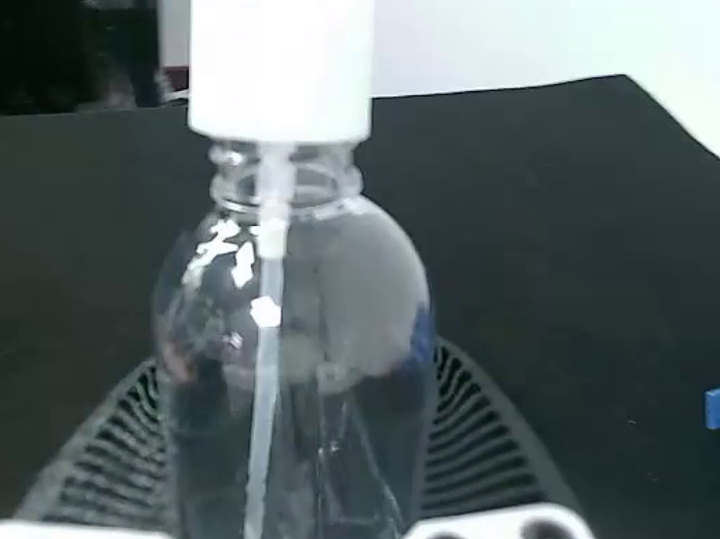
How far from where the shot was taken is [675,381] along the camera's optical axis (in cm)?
28.6

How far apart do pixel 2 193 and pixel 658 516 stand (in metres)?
0.321

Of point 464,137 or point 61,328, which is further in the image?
point 464,137

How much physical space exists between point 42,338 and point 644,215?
322 mm

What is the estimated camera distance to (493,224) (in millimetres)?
349

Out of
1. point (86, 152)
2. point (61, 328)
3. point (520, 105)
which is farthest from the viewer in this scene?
point (520, 105)

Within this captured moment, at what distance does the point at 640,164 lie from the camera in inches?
15.84

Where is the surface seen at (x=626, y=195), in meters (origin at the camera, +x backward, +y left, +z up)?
(-0.381, -0.160, 0.045)

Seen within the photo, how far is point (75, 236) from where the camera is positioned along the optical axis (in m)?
0.293

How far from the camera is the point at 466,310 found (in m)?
0.298

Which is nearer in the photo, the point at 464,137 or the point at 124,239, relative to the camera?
the point at 124,239

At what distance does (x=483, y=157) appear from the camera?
39.1 cm

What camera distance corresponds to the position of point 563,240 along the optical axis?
0.346 metres

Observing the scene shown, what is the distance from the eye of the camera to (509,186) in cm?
37.4

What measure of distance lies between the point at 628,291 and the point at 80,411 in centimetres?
25.9

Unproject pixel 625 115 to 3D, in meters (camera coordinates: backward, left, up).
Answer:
(-0.441, -0.185, 0.108)

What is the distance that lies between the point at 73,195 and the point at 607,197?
0.981ft

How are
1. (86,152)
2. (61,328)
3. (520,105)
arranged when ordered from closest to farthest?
(61,328) → (86,152) → (520,105)

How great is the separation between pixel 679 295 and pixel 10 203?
338 mm

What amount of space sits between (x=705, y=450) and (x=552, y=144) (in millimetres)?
216

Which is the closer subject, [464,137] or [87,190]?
[87,190]

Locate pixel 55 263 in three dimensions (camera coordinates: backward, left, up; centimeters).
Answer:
(-28.1, 13.8, 0.3)

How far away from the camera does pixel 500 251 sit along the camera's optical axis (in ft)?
1.091
